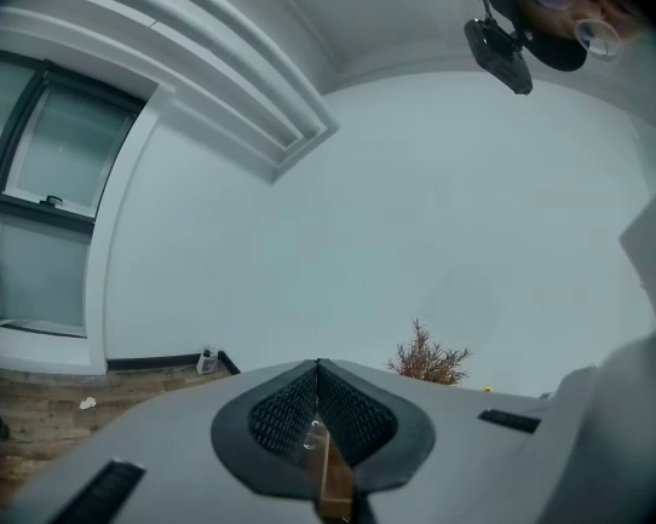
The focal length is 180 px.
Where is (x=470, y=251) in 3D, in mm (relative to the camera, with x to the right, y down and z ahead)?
(565, -47, 630)

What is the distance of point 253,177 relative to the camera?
4.119ft

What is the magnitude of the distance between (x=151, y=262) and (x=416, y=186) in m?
1.521

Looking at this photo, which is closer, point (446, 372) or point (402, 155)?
point (446, 372)

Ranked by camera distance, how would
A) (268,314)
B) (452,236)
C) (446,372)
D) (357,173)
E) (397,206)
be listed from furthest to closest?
1. (268,314)
2. (357,173)
3. (397,206)
4. (452,236)
5. (446,372)

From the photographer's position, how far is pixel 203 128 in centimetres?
87.6

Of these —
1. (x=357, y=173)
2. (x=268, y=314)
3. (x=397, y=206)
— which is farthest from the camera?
(x=268, y=314)

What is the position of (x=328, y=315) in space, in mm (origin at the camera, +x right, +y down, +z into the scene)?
(4, 270, 903)

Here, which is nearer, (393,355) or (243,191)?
(393,355)

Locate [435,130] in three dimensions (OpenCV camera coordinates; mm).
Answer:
(561, -687, 767)

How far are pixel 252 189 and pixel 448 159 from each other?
1268 millimetres

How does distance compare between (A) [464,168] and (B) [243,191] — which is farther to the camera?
(B) [243,191]

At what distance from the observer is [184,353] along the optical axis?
107.2 centimetres

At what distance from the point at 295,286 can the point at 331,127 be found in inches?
42.60

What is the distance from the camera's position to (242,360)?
1.200 meters

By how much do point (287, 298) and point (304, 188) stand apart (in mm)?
724

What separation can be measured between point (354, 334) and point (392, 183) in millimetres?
758

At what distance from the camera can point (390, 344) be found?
72.1cm

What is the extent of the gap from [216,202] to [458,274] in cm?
141.6

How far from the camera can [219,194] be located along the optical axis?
109.0 centimetres

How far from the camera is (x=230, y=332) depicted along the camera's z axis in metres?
1.331

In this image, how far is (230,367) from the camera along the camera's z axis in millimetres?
1273

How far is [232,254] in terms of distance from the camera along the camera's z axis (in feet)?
4.174
